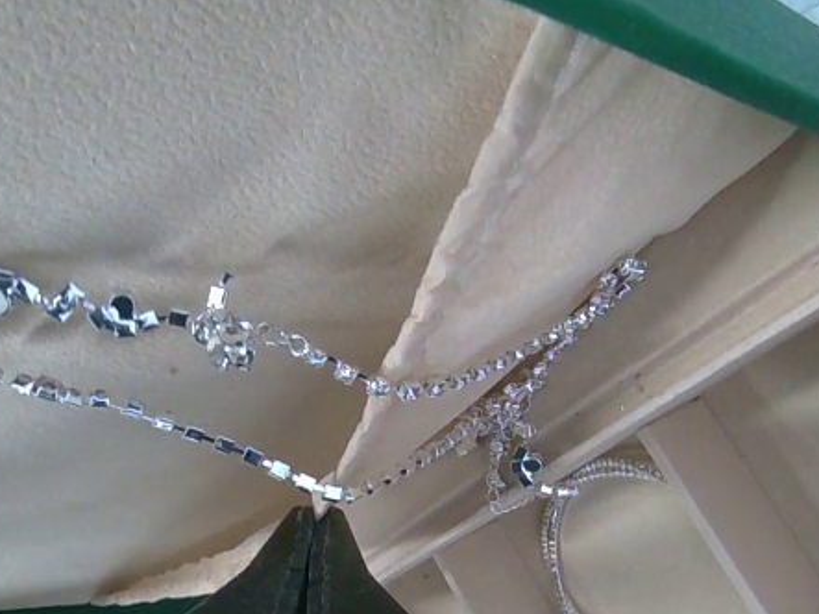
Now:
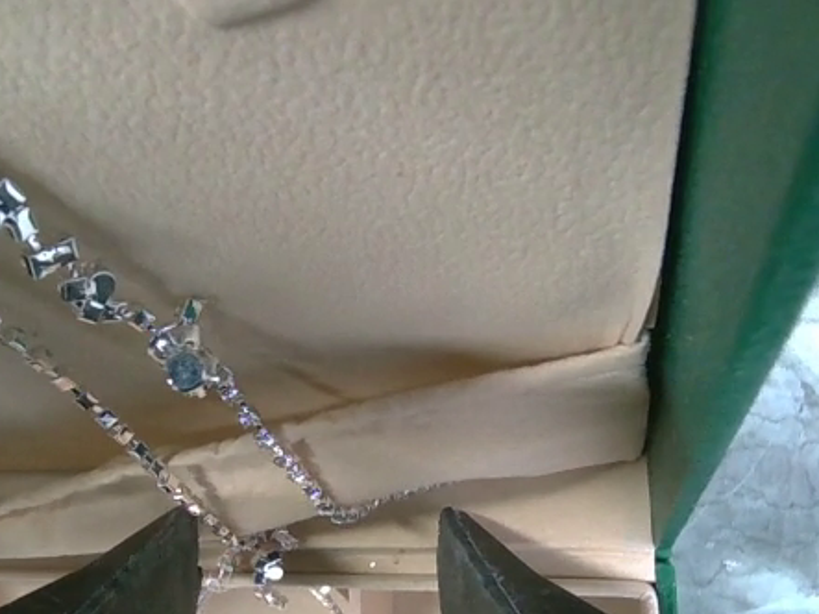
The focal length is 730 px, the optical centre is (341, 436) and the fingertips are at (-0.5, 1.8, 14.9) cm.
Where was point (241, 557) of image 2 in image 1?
[503, 467]
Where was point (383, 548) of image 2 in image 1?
[619, 384]
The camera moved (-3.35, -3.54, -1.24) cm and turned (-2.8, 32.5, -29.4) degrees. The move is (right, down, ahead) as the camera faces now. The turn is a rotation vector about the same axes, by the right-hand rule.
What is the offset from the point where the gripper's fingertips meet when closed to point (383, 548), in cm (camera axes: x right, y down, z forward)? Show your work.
Match in image 1: (619, 384)
Lens distortion: small
Corrected for the turn = (619, 384) rotated by (2.8, -32.5, 29.4) degrees = (207, 385)
Disparity in x = 207 - 383 = -176 px
Pixels from centre = 207 - 341 = -134 px
Depth = (focal length · move right - pixels from centre · move ahead) / disparity = (730 · (-3.35) - (-134) · (-1.24)) / (-176) = (-2445.5 - 166.16) / (-176) = -2611.66 / (-176) = 14.8 cm
Right of the camera = (x - centre x) · depth / focal length = (383 - 341) · 14.8 / 730 = 0.9 cm
Down from the camera = (y - centre y) · depth / focal length = (548 - 436) · 14.8 / 730 = 2.3 cm
From the fingertips = (right, down, depth) - fingertips = (0.9, 2.3, 14.8) - (-0.5, 1.8, 14.9) = (1.4, 0.5, -0.1) cm
Would closing now pinch that exact spot? yes
